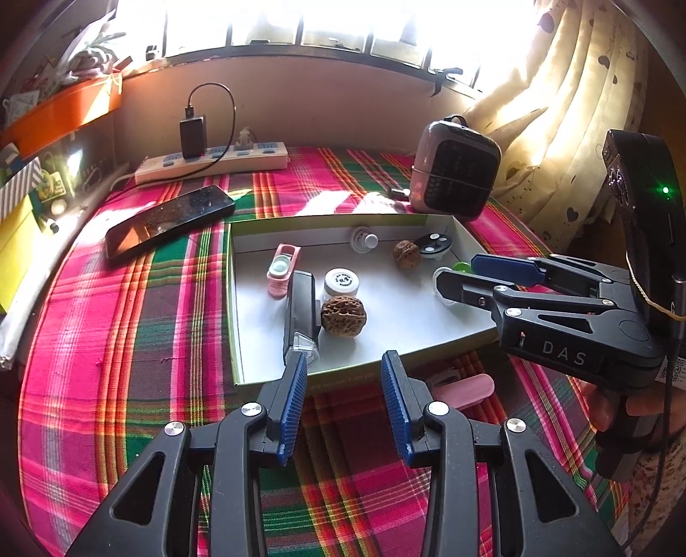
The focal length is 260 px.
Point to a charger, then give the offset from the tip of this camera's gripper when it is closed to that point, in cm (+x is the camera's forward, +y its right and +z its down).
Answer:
[192, 137], offset (17.5, -22.9, -27.1)

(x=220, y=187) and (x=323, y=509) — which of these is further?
(x=220, y=187)

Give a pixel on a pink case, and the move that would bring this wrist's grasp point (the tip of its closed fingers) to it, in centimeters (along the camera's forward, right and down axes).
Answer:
[465, 389], offset (2.2, 8.1, 3.0)

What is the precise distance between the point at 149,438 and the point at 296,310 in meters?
0.133

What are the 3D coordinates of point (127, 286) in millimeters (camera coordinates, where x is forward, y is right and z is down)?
(184, -198, -5)

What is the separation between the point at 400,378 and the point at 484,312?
0.593 ft

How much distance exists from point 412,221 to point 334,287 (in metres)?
0.130

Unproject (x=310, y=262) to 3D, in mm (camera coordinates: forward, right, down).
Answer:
(237, -29, -26)

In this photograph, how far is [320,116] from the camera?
0.456m

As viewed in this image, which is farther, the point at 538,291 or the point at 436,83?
the point at 436,83

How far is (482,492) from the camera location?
0.122 metres

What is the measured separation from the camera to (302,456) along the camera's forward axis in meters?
0.132

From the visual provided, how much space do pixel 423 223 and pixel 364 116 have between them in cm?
35.8

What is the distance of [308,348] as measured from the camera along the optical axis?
15.1 centimetres

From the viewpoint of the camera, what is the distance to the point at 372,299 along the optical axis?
8.69 inches

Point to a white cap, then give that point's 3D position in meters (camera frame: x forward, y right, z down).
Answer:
(341, 283), at (0.201, -0.001, -0.006)

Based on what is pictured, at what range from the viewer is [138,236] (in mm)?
213

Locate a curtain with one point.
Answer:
(570, 107)

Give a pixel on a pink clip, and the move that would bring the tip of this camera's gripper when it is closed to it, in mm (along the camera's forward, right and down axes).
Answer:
(283,268), offset (66, -45, -52)

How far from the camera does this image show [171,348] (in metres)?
0.159

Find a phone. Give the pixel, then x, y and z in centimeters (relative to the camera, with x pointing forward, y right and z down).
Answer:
[169, 221], at (23.7, -18.9, -7.7)

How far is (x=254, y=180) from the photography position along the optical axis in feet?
1.107

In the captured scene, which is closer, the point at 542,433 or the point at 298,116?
the point at 542,433
